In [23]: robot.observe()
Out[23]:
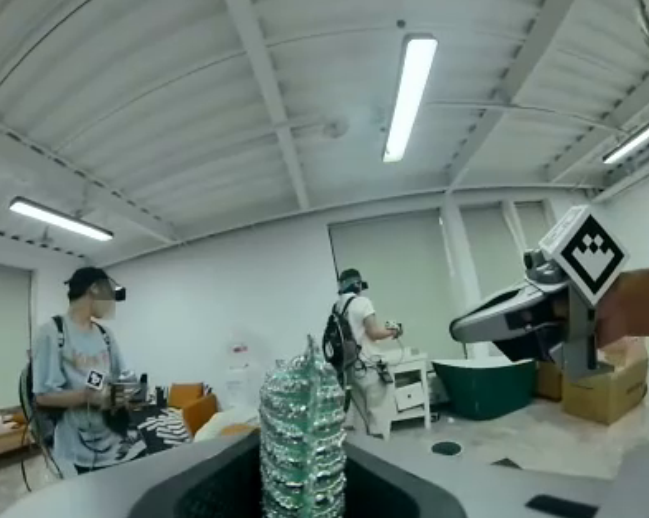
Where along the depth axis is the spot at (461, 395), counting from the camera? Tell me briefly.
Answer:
Maybe 2.29m.
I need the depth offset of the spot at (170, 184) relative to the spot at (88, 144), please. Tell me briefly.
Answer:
About 0.85m further away.
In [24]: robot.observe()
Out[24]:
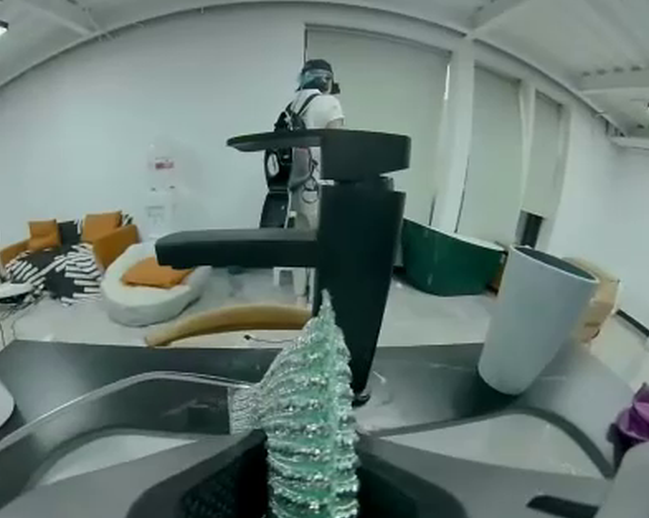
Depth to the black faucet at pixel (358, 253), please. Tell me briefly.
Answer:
It's about 0.14m away.
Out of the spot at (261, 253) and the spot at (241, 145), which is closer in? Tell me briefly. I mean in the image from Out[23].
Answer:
the spot at (241, 145)
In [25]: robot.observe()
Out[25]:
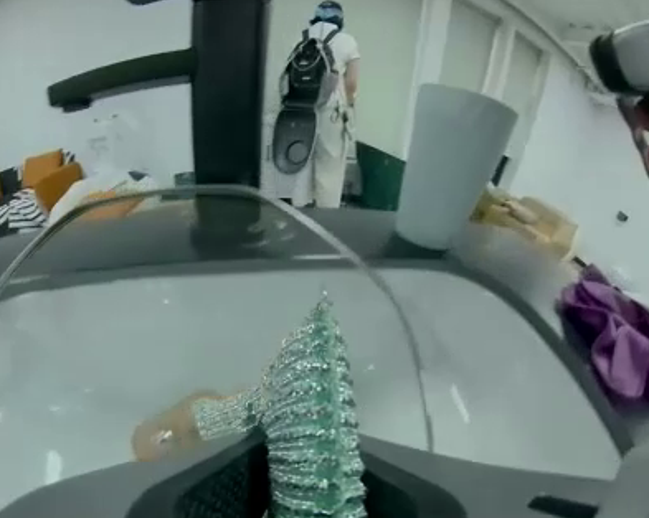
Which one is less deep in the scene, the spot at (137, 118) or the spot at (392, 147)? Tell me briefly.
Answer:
The nearer one is the spot at (137, 118).
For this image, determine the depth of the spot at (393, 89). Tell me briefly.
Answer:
I'd say 2.49m.
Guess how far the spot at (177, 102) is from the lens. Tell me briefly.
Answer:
Roughly 1.91m.
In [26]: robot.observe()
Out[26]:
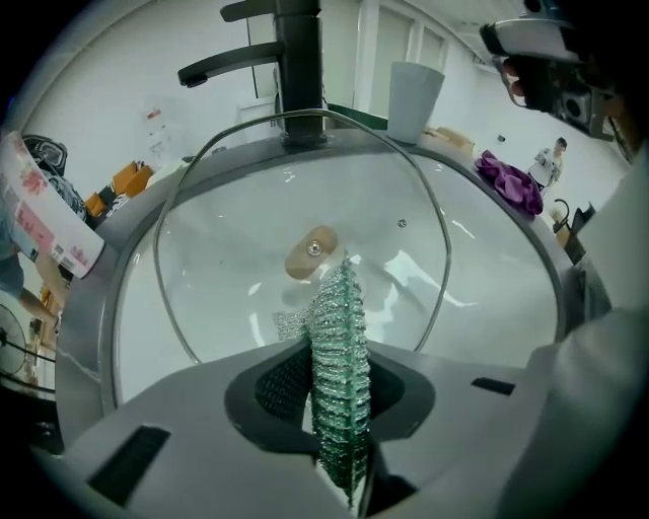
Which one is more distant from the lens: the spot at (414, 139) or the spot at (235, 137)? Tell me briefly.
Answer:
The spot at (235, 137) is further.
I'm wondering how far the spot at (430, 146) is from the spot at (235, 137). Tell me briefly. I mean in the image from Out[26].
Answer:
About 2.58m apart.
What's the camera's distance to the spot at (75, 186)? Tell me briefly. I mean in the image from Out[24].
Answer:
Close to 2.00m.
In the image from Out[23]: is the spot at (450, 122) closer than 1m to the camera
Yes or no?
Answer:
No.
